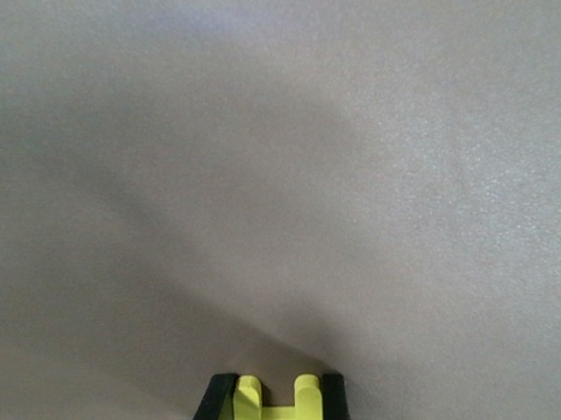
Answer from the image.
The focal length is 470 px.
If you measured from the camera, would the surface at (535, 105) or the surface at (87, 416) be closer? the surface at (535, 105)
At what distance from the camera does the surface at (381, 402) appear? 153 mm
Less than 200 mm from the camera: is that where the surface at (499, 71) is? yes
